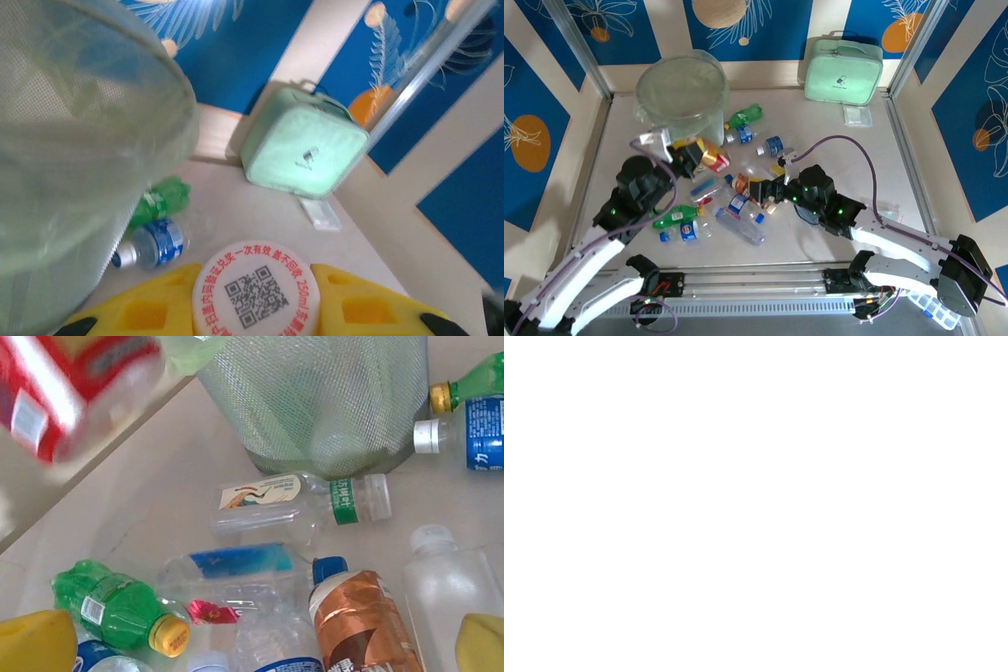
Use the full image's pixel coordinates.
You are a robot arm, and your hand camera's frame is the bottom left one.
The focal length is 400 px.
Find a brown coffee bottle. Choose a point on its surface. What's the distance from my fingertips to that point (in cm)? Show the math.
Where the fingertips would meet: at (266, 633), depth ≈ 9.4 cm
Brown coffee bottle: at (364, 663), depth ≈ 23.0 cm
Ahead = object depth − fingertip depth = 23.0 − 9.4 = 13.6 cm
Right of the fingertips ≈ 5.9 cm
Down from the fingertips ≈ 6.7 cm
Total distance = √(ahead² + right² + down²) = √(13.6² + 5.9² + 6.7²) = 16.3 cm
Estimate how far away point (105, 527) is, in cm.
52.5
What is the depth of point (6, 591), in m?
0.518
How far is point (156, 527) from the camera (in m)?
0.483
